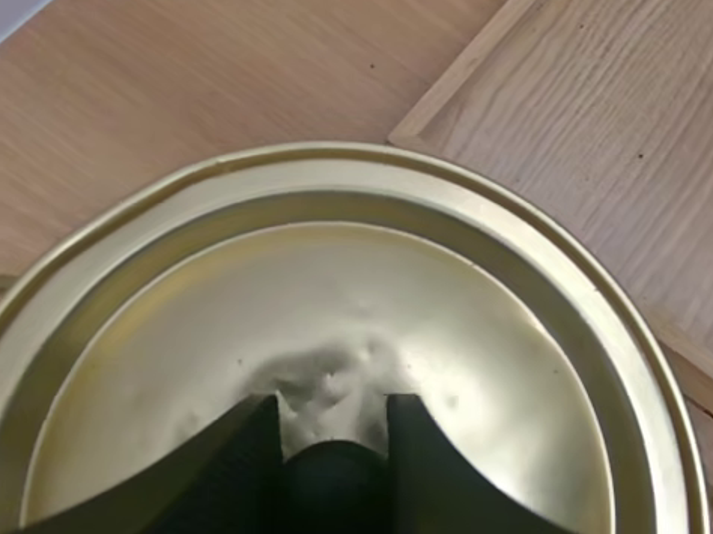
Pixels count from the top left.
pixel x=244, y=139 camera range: 23.0cm
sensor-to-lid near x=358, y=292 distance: 14.3cm
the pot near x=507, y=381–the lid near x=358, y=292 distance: 4.2cm
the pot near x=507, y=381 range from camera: 13.9cm
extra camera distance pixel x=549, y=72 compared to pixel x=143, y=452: 10.1cm
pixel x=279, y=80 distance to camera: 23.8cm
